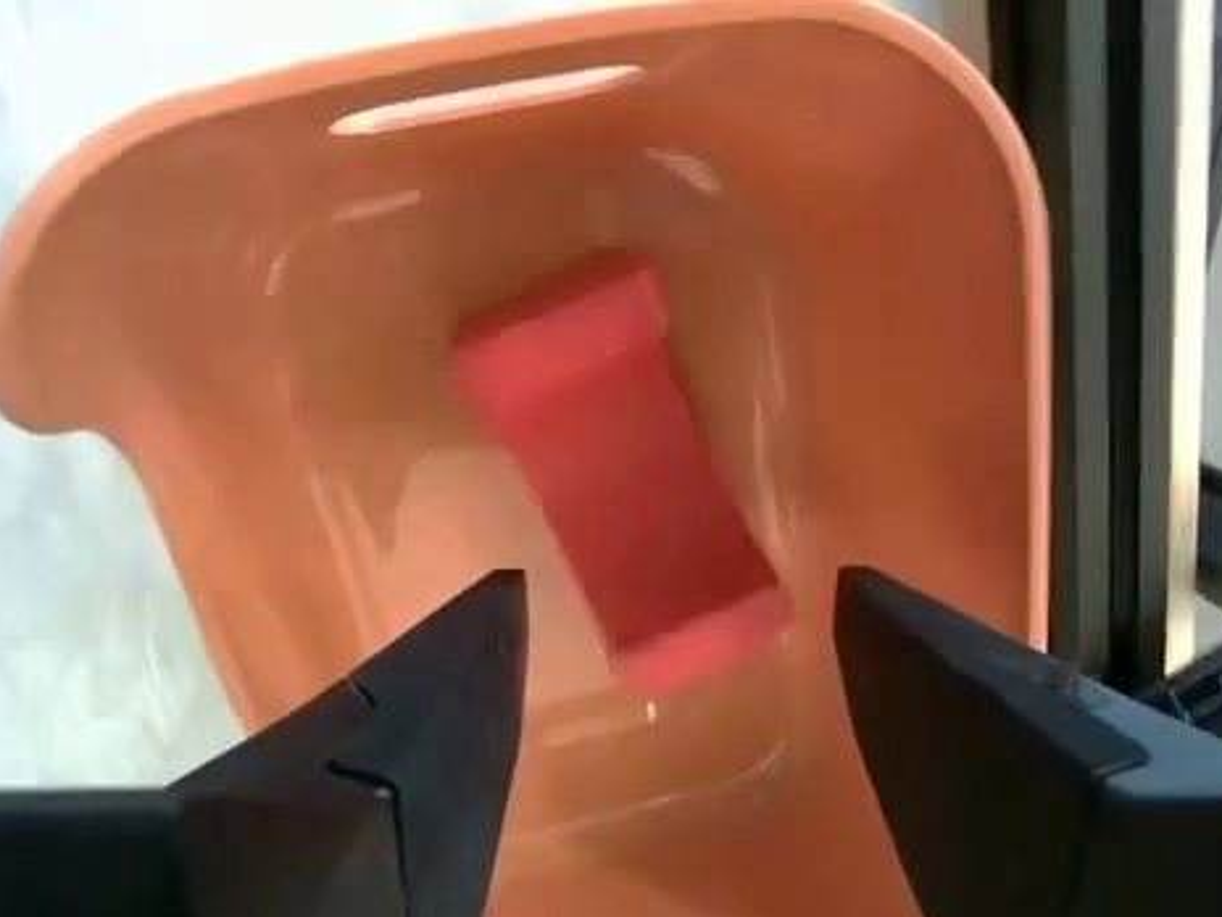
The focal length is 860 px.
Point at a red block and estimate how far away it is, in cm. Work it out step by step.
Position in the image: (625, 475)
Edges: (545, 299), (726, 662)
Size in pixels = sqrt((726 - 545)**2 + (662 - 299)**2) = 406 px
Actual size ~ 7.1 cm
Depth = focal length * actual size / size in pixels = 860 * 7.1 / 406 = 15.0 cm
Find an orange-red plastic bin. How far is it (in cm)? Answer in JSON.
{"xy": [941, 343], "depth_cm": 11.9}
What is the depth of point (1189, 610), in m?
0.167
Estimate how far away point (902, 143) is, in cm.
10.2
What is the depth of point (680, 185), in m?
0.146
